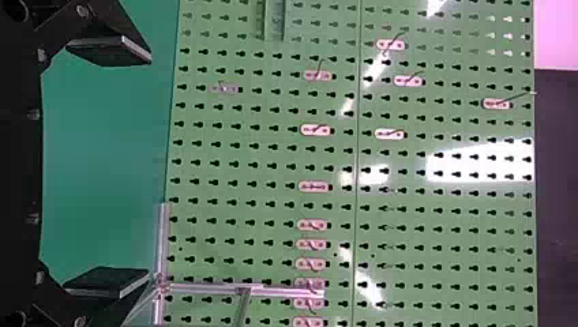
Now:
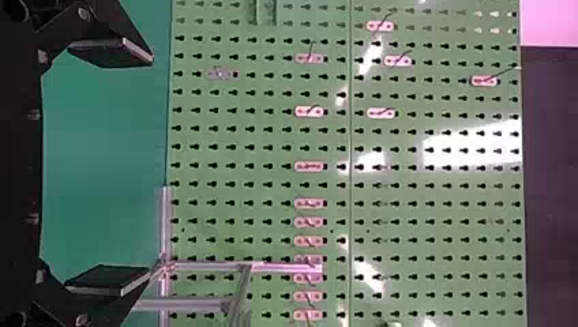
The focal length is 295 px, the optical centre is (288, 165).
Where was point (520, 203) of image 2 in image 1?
[531, 232]
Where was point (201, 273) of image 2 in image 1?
[197, 295]
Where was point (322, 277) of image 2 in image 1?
[323, 302]
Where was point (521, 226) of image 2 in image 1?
[532, 256]
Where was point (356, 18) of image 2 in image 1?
[366, 36]
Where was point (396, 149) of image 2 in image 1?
[404, 171]
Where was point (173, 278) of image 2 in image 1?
[168, 299]
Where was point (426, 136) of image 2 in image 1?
[435, 159]
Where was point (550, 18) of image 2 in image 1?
[563, 41]
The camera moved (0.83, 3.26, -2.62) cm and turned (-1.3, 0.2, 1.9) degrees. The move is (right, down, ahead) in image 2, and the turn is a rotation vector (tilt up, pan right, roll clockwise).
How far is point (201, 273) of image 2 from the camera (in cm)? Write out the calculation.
Same point in image 1: (197, 295)
Lens distortion: small
Corrected for the turn = (197, 295) rotated by (1.3, -0.2, -1.9) degrees = (201, 290)
Shift in y = 290 - 273 = 17 px
Pixels from centre = 290 - 165 = 125 px
Depth = (focal length · move down - pixels from centre · move ahead) / shift = (295 · 3.26 - 125 · (-2.62)) / 17 = (961.7 - (-327.5)) / 17 = 1289.2 / 17 = 75.8 cm
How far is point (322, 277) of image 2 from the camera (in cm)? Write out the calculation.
Same point in image 1: (323, 302)
Lens distortion: small
Corrected for the turn = (323, 302) rotated by (1.3, -0.2, -1.9) degrees = (326, 293)
Shift in y = 293 - 277 = 16 px
Pixels from centre = 293 - 165 = 128 px
Depth = (focal length · move down - pixels from centre · move ahead) / shift = (295 · 3.26 - 128 · (-2.62)) / 16 = (961.7 - (-335.36)) / 16 = 1297.06 / 16 = 81.1 cm
